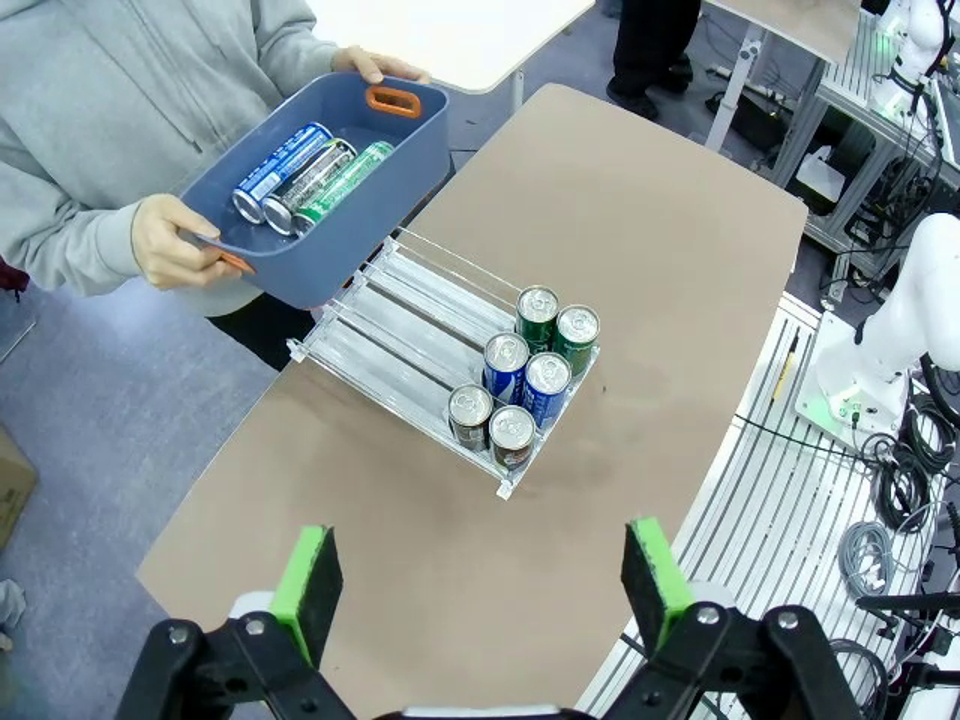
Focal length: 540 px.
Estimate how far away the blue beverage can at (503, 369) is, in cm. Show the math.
Real span ≈ 4.4 cm
Edge pixels: (485, 369), (524, 369)
Span in the image = 524 - 485 = 39 px
Depth = focal length × real span / span in the image = 540 × 4.4 / 39 = 60.9 cm
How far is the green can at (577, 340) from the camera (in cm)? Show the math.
Real span ≈ 4.4 cm
Edge pixels: (557, 333), (592, 345)
Span in the image = √((592 - 557)² + (345 - 333)²) = 37 px
Depth = focal length × real span / span in the image = 540 × 4.4 / 37 = 64.2 cm
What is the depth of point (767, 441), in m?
0.846
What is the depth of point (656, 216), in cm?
87.3
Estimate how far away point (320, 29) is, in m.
1.158
